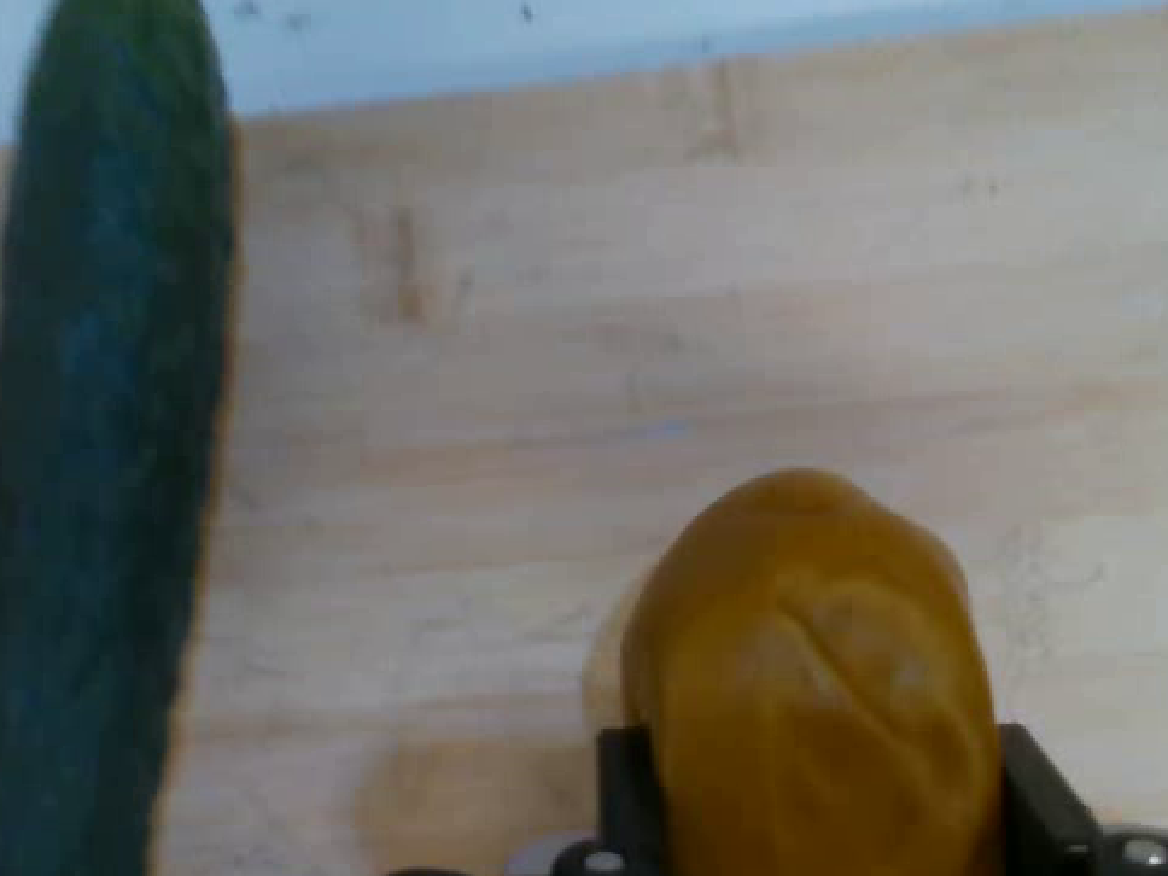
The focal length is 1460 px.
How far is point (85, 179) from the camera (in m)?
0.251
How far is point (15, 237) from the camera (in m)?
0.259
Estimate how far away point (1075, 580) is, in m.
0.267
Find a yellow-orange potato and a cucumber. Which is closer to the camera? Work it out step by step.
Yellow-orange potato: at (814, 727), depth ≈ 16.0 cm
Cucumber: at (71, 582), depth ≈ 25.0 cm
Comparison: 16.0 < 25.0
Closer to the camera: yellow-orange potato
